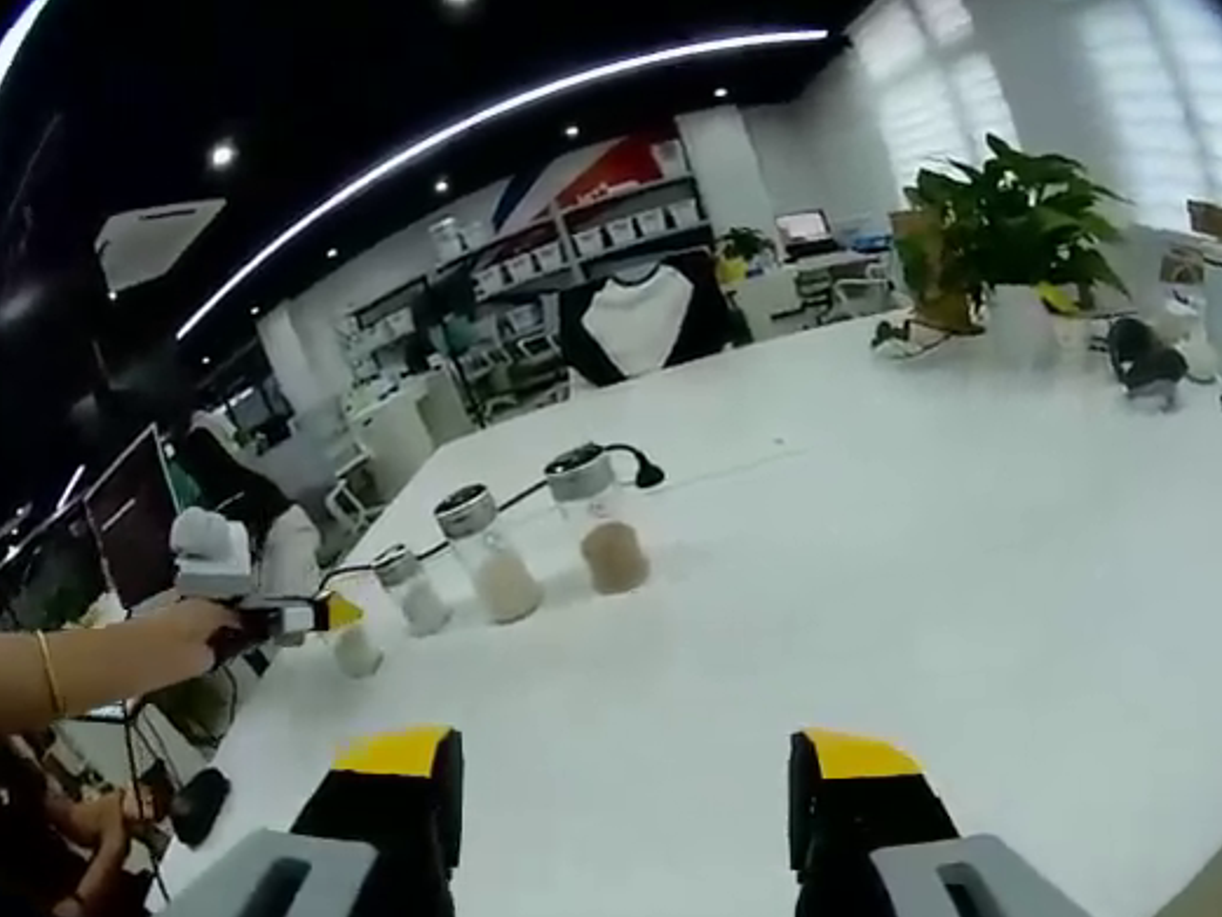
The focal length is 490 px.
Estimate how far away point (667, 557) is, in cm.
45.7
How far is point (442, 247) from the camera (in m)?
4.366
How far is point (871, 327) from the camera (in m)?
0.944
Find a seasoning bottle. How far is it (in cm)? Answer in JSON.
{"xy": [467, 514], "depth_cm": 39.8}
